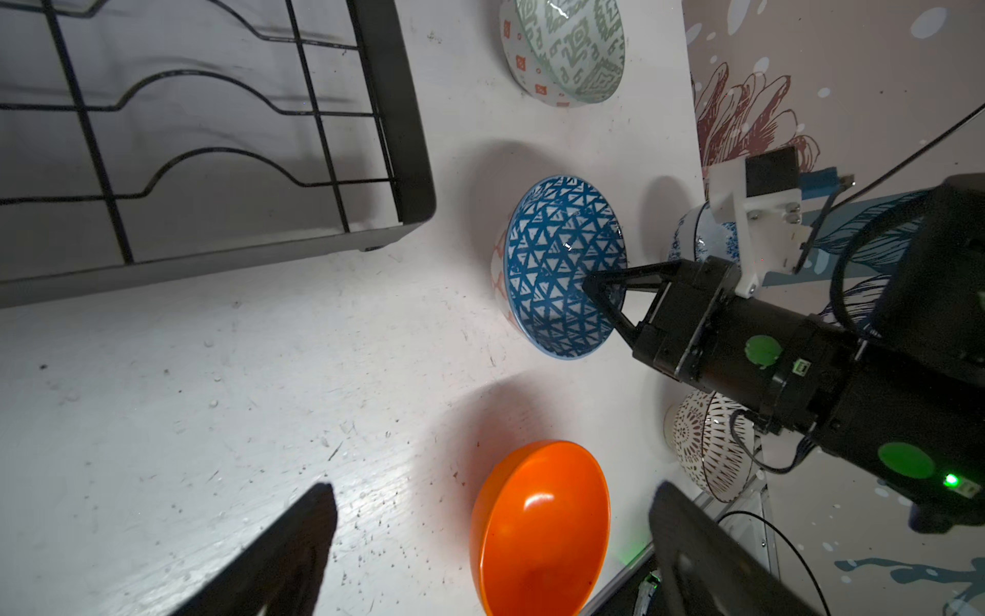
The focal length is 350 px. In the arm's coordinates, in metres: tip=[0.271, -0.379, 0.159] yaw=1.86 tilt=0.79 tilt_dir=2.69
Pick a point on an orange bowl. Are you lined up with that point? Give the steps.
Orange bowl: at (538, 540)
Going straight down, the gripper lands at: (353, 407)
Gap right in the picture ~ 0.136 m
Gap up in the picture ~ -0.108 m
Picture right, in the arm's axes = (cos(yaw), sin(yaw)) = (cos(1.86), sin(1.86)) = (-0.285, 0.958)
Picture up, in the arm's axes = (-sin(yaw), cos(yaw)) = (-0.958, -0.285)
Move = gap right * picture right + gap up * picture up = 0.136 * (-0.285, 0.958) + (-0.108) * (-0.958, -0.285) = (0.065, 0.161) m
New position = tip + move = (0.271, -0.379) + (0.065, 0.161) = (0.336, -0.218) m
Distance to move = sqrt(0.065**2 + 0.161**2) = 0.174 m
Lined up (within 0.02 m)? 0.174 >= 0.02, so no
